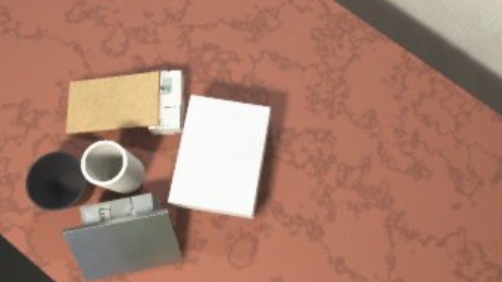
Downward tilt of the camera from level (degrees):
77
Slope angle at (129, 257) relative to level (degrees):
47
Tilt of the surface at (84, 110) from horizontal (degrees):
15
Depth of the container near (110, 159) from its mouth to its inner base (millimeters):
111
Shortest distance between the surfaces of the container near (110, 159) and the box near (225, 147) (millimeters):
62
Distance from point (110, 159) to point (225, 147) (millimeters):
196
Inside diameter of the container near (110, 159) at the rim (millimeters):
56
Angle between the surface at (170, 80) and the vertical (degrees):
90
